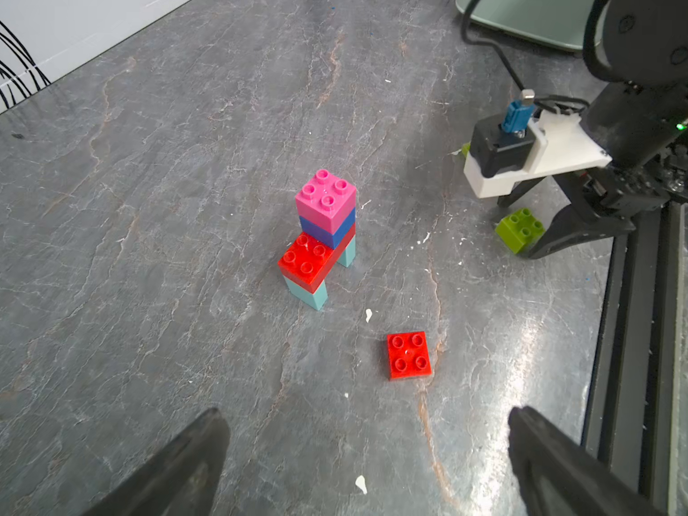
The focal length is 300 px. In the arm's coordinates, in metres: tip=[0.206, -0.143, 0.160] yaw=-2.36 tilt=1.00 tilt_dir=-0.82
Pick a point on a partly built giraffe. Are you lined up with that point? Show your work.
Partly built giraffe: pixel (324, 239)
Spot straight below the gripper: (360, 430)
Gap right in the picture: about -0.029 m
Gap up in the picture: about 0.119 m
Picture right, in the arm's axes = (cos(yaw), sin(yaw)) = (cos(-2.36), sin(-2.36)) = (-0.710, -0.704)
Picture up, in the arm's axes = (-sin(yaw), cos(yaw)) = (0.704, -0.710)
Move = gap right * picture right + gap up * picture up = -0.029 * (-0.710, -0.704) + 0.119 * (0.704, -0.710) = (0.104, -0.064) m
Goal = tip + move = (0.206, -0.143) + (0.104, -0.064) = (0.310, -0.207) m
Distance to move = sqrt(0.104^2 + (-0.064)^2) = 0.122 m
Lined up (within 0.02 m)? 0.122 >= 0.02, so no
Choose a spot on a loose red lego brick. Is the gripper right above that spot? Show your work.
Loose red lego brick: pixel (409, 355)
Spot straight below the gripper: (360, 430)
Gap right in the picture: about 0.039 m
Gap up in the picture: about 0.048 m
Picture right, in the arm's axes = (cos(yaw), sin(yaw)) = (cos(-2.36), sin(-2.36)) = (-0.710, -0.704)
Picture up, in the arm's axes = (-sin(yaw), cos(yaw)) = (0.704, -0.710)
Move = gap right * picture right + gap up * picture up = 0.039 * (-0.710, -0.704) + 0.048 * (0.704, -0.710) = (0.006, -0.062) m
Goal = tip + move = (0.206, -0.143) + (0.006, -0.062) = (0.212, -0.205) m
Distance to move = sqrt(0.006^2 + (-0.062)^2) = 0.062 m
Lined up (within 0.02 m)? 0.062 >= 0.02, so no
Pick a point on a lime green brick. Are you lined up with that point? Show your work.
Lime green brick: pixel (519, 229)
Spot straight below the gripper: (360, 430)
Gap right in the picture: about 0.156 m
Gap up in the picture: about 0.160 m
Picture right, in the arm's axes = (cos(yaw), sin(yaw)) = (cos(-2.36), sin(-2.36)) = (-0.710, -0.704)
Picture up, in the arm's axes = (-sin(yaw), cos(yaw)) = (0.704, -0.710)
Move = gap right * picture right + gap up * picture up = 0.156 * (-0.710, -0.704) + 0.160 * (0.704, -0.710) = (0.002, -0.223) m
Goal = tip + move = (0.206, -0.143) + (0.002, -0.223) = (0.208, -0.366) m
Distance to move = sqrt(0.002^2 + (-0.223)^2) = 0.223 m
Lined up (within 0.02 m)? 0.223 >= 0.02, so no
